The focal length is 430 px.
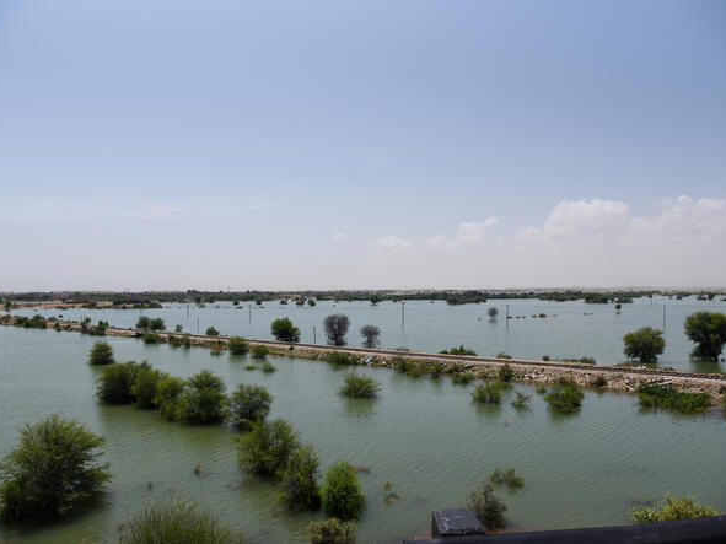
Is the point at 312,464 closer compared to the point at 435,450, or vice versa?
the point at 312,464

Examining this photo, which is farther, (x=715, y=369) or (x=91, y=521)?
(x=715, y=369)

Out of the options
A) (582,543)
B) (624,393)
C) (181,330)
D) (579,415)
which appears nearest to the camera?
(582,543)

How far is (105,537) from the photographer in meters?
12.4

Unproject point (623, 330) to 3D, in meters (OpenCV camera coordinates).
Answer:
(40.07, 9.17, 66.02)

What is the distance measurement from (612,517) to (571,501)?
4.37 ft

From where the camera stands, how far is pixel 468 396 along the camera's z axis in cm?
2951

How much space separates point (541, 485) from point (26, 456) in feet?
56.8

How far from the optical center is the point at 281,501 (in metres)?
14.0

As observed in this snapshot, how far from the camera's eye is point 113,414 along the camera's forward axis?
25.6 m

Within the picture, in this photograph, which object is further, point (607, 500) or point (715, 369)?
point (715, 369)

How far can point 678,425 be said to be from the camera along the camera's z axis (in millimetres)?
22414

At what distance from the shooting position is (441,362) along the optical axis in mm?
38761

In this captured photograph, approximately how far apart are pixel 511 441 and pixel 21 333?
8243 centimetres

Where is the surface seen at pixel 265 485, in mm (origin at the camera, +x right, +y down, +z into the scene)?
(-3460, 7654, 15446)

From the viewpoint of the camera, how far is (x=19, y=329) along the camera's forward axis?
78748mm

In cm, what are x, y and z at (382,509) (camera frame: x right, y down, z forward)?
(63, 761, 1381)

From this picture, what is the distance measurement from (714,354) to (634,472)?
3417cm

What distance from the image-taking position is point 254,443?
1628 centimetres

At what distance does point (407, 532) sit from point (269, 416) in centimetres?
1361

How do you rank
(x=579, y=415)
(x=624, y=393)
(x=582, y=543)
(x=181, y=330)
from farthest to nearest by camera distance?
(x=181, y=330) > (x=624, y=393) > (x=579, y=415) > (x=582, y=543)

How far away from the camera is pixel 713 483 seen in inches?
615

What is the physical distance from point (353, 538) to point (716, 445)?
18282 mm
